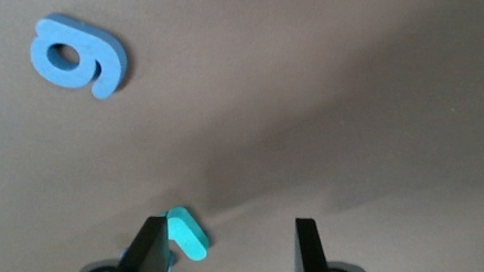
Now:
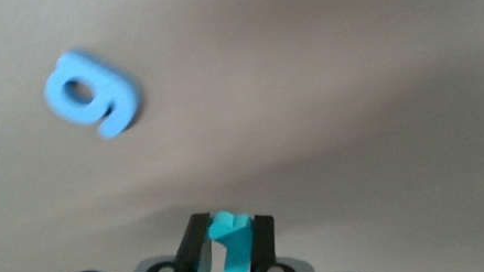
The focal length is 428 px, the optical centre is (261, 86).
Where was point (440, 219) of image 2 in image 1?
[462, 145]
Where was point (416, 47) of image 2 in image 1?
out of view
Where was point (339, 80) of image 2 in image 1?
[332, 8]
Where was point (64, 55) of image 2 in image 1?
[41, 21]
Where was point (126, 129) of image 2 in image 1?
[119, 88]
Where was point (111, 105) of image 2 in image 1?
[99, 65]
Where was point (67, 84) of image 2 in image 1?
[52, 48]
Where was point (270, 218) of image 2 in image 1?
on the gripper
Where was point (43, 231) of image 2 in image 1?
[61, 199]
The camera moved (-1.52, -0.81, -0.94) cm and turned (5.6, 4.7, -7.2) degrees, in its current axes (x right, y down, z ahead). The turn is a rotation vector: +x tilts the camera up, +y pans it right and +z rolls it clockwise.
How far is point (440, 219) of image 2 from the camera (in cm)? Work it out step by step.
Same point in image 1: (462, 145)
Lens distortion: small
Corrected for the turn = (462, 145) rotated by (-5.6, -4.7, 7.2) degrees = (413, 208)
Parallax in x = 413 - 440 = -27 px
Pixels from centre = 413 - 261 = 152 px
Depth = (focal length * move right - pixels from centre * move ahead) / parallax = (428 * (-1.52) - 152 * (-0.94)) / (-27) = (-650.56 - (-142.88)) / (-27) = -507.68 / (-27) = 18.8 cm
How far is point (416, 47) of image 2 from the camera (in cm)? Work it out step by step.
Same point in image 1: out of view, so can't triangulate
Depth: about 16.5 cm
